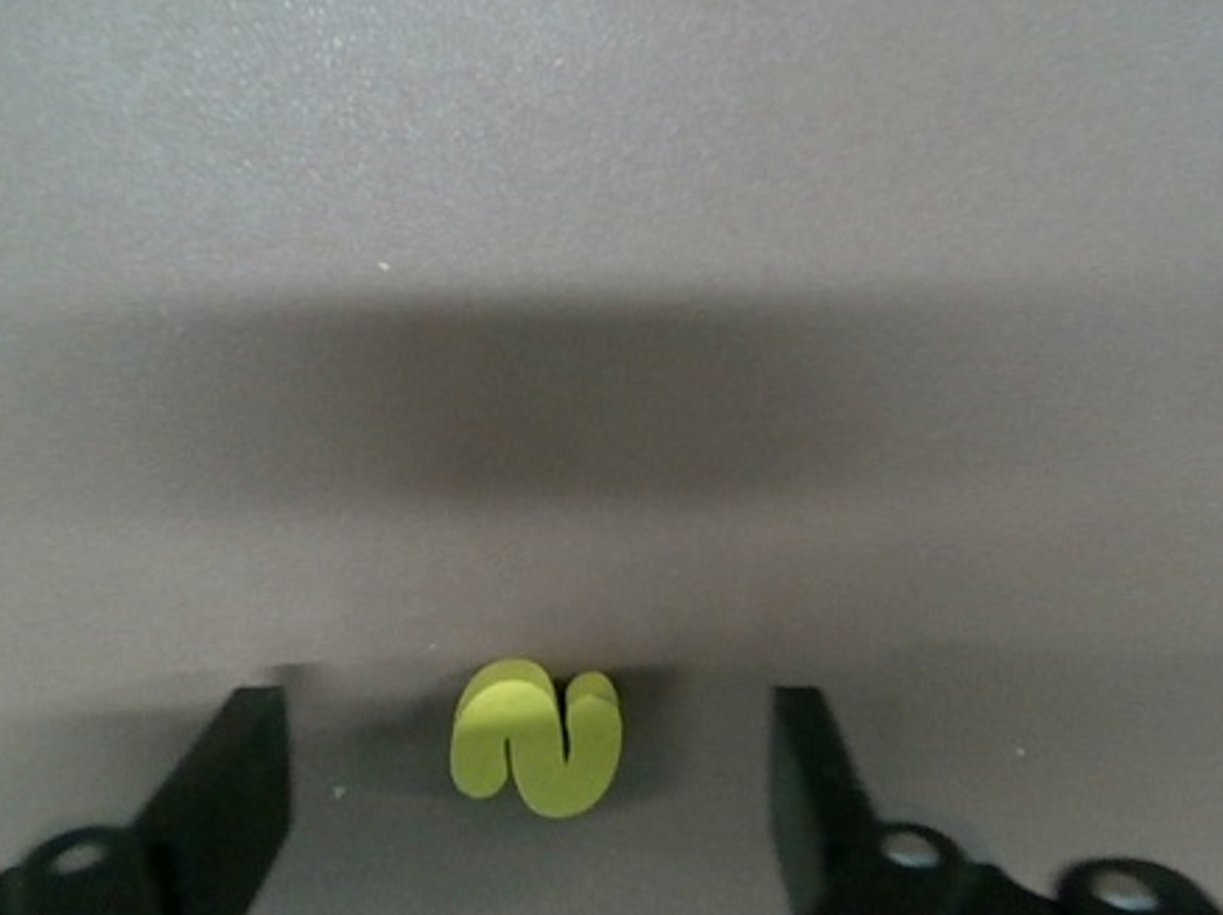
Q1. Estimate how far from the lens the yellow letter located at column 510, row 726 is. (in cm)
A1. ~15.3 centimetres.

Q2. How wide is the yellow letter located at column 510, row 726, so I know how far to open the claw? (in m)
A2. ~0.024 metres.

